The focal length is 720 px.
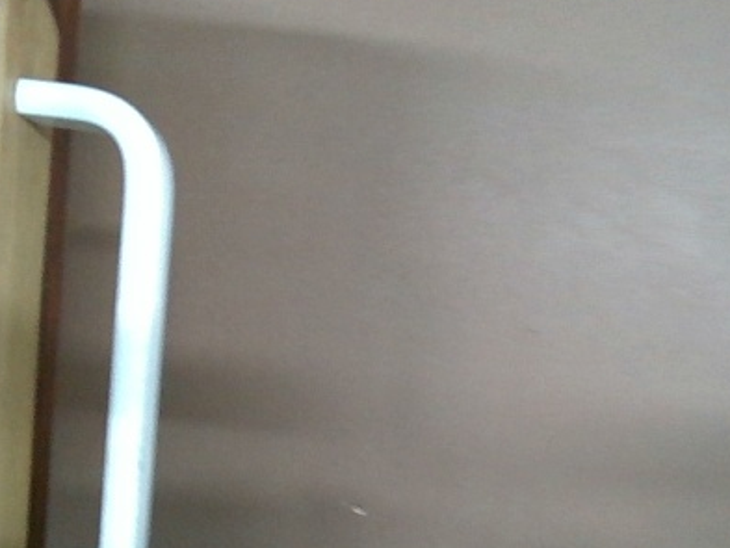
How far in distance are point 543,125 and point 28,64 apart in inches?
8.24

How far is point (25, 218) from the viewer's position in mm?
147

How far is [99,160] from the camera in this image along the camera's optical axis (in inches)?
11.92

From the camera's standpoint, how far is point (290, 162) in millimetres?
302

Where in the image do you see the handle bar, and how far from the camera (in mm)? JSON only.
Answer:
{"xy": [134, 350], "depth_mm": 140}

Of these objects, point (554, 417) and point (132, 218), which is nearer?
point (132, 218)

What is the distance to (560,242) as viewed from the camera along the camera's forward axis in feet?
0.983

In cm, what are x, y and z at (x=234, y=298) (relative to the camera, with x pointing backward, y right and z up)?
(-30.1, -5.4, -1.0)

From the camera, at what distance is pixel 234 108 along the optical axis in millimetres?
303

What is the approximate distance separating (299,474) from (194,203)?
0.121 meters

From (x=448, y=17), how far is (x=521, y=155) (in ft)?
0.208

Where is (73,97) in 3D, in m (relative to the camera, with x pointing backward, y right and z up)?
(-0.142, -0.056, 0.034)

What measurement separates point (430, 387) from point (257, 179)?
0.112 metres

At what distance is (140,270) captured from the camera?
140mm

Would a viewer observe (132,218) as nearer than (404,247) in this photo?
Yes

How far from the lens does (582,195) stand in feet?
0.984

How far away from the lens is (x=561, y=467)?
0.972ft
